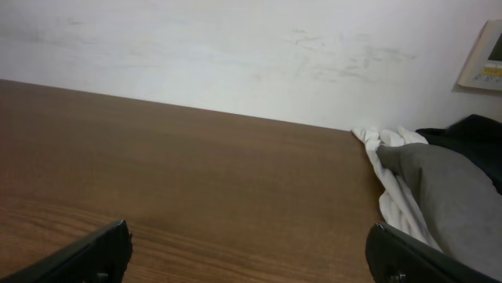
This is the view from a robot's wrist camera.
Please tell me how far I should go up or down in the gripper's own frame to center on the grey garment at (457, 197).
Shift 0.115 metres down.
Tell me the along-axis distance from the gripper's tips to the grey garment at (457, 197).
Close to 0.174 metres.
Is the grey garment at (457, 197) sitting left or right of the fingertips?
That's right.
